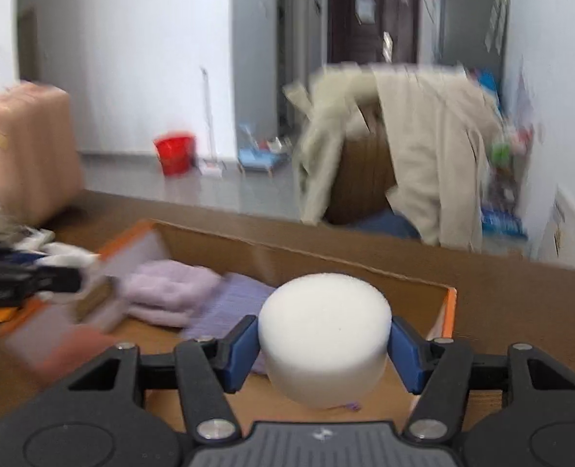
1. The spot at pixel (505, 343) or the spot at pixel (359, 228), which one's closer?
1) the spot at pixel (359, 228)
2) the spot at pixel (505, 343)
2) the spot at pixel (505, 343)
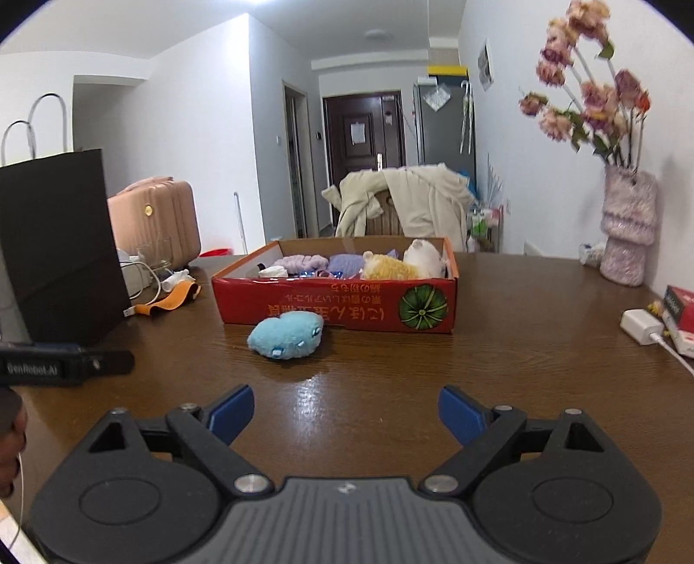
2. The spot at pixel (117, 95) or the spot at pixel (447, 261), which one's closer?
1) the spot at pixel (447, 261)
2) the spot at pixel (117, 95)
1) the spot at pixel (447, 261)
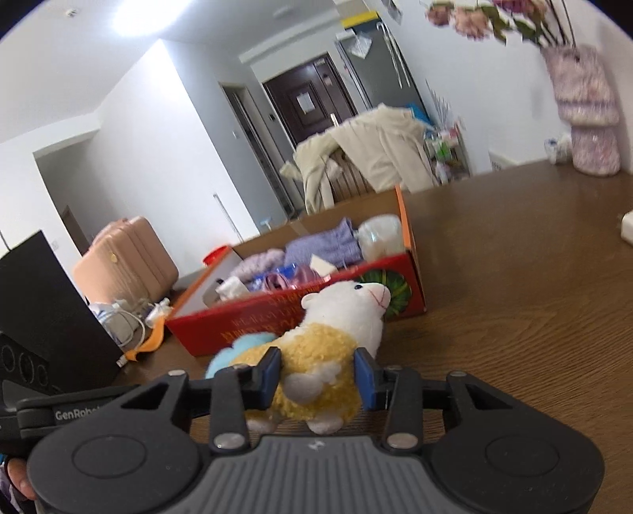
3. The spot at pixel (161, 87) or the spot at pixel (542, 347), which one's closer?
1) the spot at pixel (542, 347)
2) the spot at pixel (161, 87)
1) the spot at pixel (542, 347)
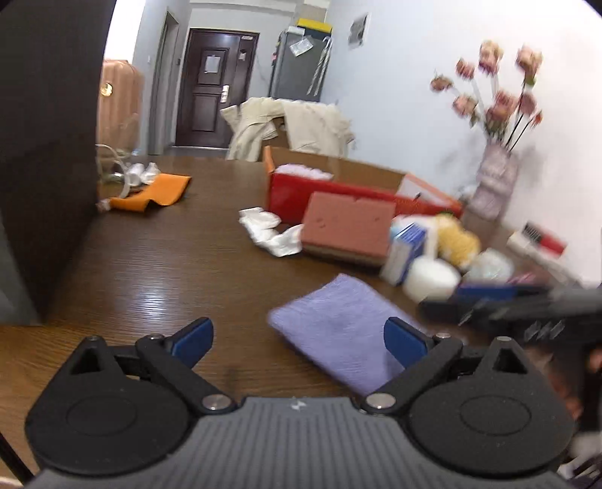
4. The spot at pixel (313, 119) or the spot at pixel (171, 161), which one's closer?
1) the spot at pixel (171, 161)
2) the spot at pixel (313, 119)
1) the spot at pixel (171, 161)
